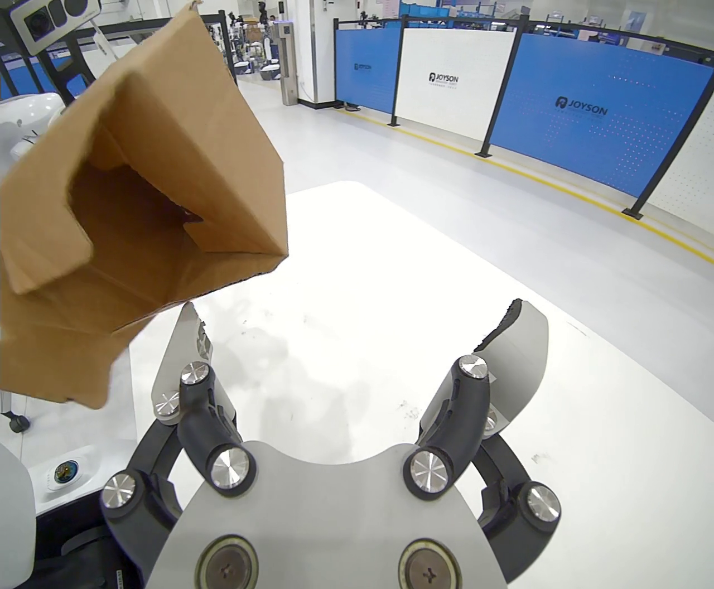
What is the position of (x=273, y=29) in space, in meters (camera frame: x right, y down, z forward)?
(-0.920, -3.692, 3.517)

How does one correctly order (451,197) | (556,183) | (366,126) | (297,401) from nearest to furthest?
(297,401), (451,197), (556,183), (366,126)

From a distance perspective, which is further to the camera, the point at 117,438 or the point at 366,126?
the point at 366,126

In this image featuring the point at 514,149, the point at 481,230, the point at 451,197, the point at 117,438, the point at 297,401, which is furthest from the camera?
the point at 514,149

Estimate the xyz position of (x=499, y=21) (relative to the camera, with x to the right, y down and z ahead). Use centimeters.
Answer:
(140.6, -238.7, 208.3)

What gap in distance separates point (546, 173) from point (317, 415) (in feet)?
9.95

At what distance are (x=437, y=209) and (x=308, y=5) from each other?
3.49 meters

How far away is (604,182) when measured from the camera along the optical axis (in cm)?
193.7

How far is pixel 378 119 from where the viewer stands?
3.69m

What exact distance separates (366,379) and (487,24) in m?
3.51

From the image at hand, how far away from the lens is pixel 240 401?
0.33 meters

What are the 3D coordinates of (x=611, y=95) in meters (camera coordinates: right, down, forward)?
(1.960, -1.426, 1.664)

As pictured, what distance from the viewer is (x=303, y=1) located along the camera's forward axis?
3161mm

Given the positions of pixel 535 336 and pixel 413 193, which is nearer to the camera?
pixel 535 336

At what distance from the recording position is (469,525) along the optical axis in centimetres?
5.1

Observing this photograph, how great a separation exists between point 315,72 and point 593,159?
359.6cm

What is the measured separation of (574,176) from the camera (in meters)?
2.17

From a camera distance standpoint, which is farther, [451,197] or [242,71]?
[242,71]

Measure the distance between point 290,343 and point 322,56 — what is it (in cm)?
466.0

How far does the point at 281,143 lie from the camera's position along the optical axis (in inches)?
116.74

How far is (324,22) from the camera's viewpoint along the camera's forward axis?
10.889 feet

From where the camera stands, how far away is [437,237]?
550mm

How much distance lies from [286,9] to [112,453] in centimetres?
514.2
